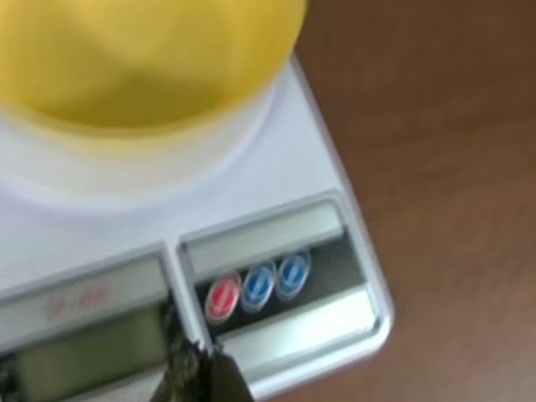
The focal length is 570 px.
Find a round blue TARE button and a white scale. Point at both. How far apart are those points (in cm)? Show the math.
Round blue TARE button: pixel (257, 288), depth ≈ 21.3 cm
White scale: pixel (196, 238), depth ≈ 21.3 cm
Offset across the image ≈ 3.0 cm
Depth offset = 21.3 − 21.3 = 0.0 cm
Distance = √(offset across the image² + depth offset²) = √(3.0² + 0.0²) = 3.0 cm
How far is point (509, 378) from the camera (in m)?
0.236
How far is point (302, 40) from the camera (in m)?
0.276
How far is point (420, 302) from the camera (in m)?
0.241
